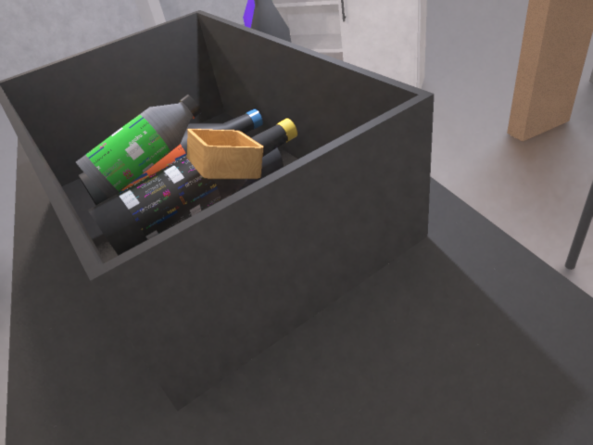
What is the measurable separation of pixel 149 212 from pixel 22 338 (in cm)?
26.4

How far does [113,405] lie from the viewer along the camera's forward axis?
0.532m

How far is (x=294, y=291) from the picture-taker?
1.757 ft

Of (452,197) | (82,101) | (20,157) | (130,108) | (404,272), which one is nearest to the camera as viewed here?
(404,272)

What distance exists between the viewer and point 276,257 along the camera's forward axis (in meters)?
0.489

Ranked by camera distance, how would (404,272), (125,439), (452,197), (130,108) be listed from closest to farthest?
(125,439), (404,272), (452,197), (130,108)

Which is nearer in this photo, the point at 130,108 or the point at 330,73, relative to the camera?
the point at 330,73

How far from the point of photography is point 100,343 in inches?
23.74

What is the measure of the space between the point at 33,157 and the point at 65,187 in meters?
0.384

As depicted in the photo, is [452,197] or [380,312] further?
[452,197]

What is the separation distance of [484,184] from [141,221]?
1483 mm

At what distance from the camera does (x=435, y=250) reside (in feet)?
2.083

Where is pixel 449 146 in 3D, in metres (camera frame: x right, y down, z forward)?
(0.651, -0.321, 1.953)

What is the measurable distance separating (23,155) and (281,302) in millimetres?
828

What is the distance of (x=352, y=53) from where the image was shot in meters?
2.283

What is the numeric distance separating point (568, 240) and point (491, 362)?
1174 millimetres

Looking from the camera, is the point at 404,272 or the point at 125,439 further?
the point at 404,272

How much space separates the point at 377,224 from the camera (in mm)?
571

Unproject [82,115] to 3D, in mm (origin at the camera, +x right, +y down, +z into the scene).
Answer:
(-404, -203, 871)

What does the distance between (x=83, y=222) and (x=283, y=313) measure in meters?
0.458

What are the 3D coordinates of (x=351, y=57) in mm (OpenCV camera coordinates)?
(276, -822, 2301)

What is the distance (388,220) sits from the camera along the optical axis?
1.905 ft

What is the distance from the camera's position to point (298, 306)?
1.820ft
